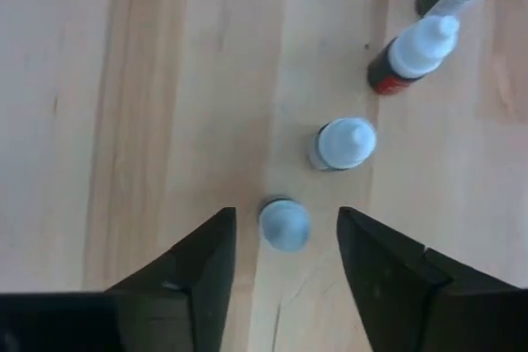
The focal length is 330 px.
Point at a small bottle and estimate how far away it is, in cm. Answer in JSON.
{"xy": [412, 55], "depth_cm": 10.8}
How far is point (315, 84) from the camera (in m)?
0.144
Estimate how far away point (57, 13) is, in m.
0.145
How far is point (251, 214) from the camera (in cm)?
14.2
